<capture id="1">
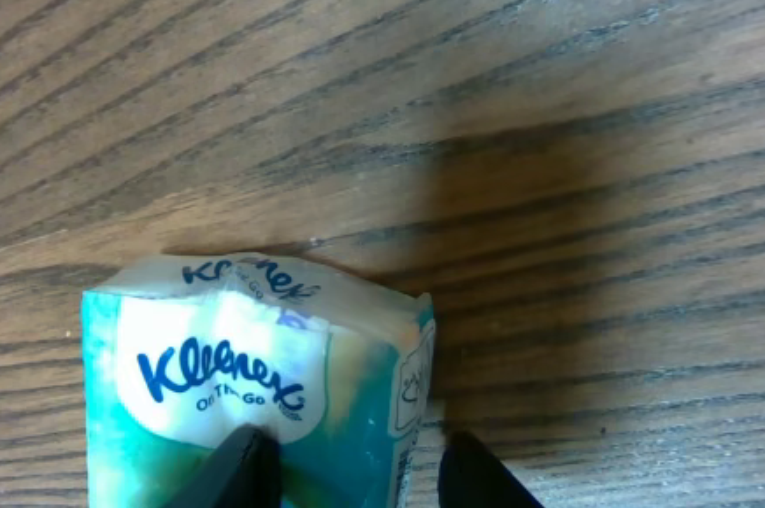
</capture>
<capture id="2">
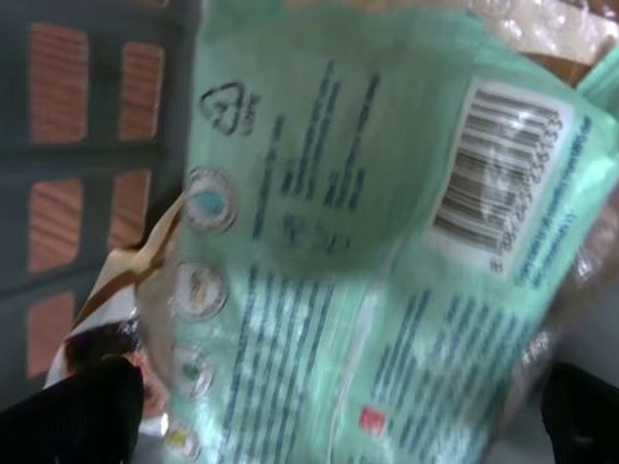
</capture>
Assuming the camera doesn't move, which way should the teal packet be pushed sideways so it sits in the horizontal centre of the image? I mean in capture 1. right
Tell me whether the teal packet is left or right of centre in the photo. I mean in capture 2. right
